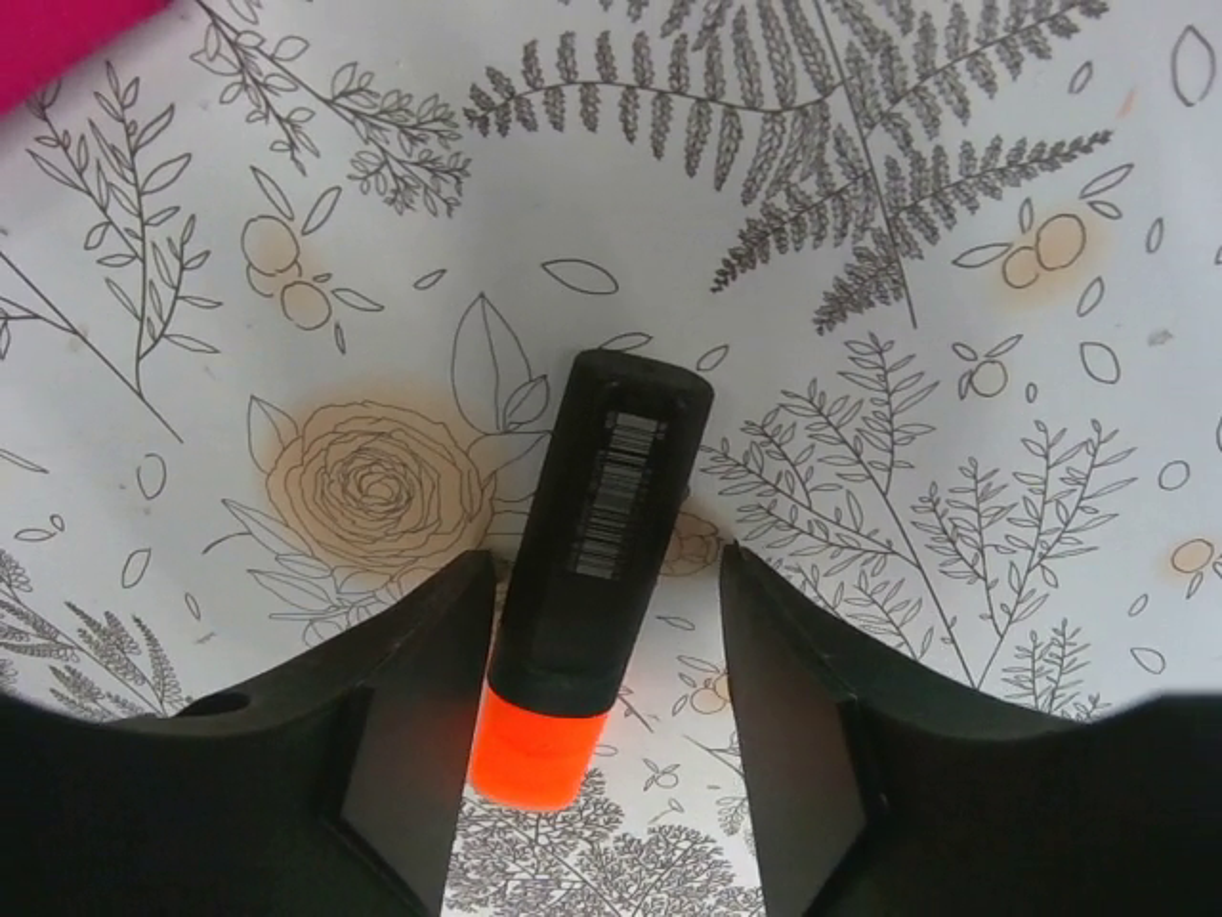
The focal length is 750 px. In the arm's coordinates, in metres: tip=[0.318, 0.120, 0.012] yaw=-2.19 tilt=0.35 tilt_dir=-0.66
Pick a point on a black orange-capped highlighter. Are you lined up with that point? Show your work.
Black orange-capped highlighter: pixel (594, 518)
Where the gripper would land: (604, 563)
Offset right in the image ≈ -0.002 m
Offset up in the image ≈ 0.018 m
Image right, in the arm's axes = (cos(yaw), sin(yaw)) = (cos(-2.19), sin(-2.19)) = (-0.580, -0.814)
Image up, in the arm's axes = (-sin(yaw), cos(yaw)) = (0.814, -0.580)
Move = offset right × image right + offset up × image up = -0.002 × (-0.580, -0.814) + 0.018 × (0.814, -0.580) = (0.016, -0.009) m
Target = tip + move = (0.318, 0.120) + (0.016, -0.009) = (0.334, 0.111) m
Length of the move = √(0.016² + (-0.009)²) = 0.018 m
Lined up (within 0.02 m)? 0.018 < 0.02, so yes
